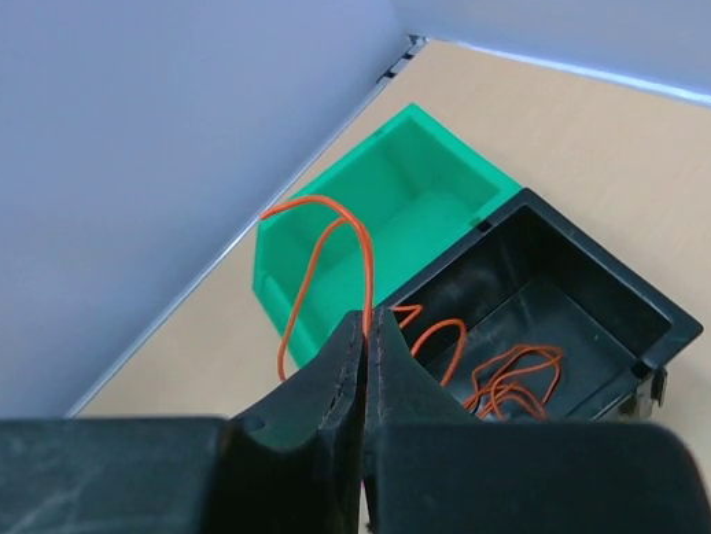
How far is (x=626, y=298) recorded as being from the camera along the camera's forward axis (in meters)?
0.26

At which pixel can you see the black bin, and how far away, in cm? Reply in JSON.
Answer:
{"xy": [634, 317], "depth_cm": 26.6}

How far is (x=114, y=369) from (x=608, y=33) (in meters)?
0.51

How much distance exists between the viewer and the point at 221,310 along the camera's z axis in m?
0.47

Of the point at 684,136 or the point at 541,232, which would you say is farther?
the point at 684,136

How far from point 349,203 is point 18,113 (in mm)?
247

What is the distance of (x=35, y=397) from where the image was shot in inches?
19.86

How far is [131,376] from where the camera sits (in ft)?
1.56

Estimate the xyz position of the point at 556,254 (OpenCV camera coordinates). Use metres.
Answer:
(0.115, -0.007, 0.305)

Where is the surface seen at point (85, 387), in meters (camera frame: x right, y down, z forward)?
(-0.253, 0.113, 0.526)

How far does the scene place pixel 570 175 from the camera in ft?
1.28

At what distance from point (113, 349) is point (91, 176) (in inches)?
6.78

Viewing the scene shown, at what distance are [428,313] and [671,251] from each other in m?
0.16

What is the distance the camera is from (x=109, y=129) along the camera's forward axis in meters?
0.44

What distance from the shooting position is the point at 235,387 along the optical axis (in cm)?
42.0

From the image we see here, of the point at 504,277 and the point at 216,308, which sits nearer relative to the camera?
the point at 504,277

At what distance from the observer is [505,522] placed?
0.03m

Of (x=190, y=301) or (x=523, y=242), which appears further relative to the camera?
(x=190, y=301)

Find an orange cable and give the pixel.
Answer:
[319,249]
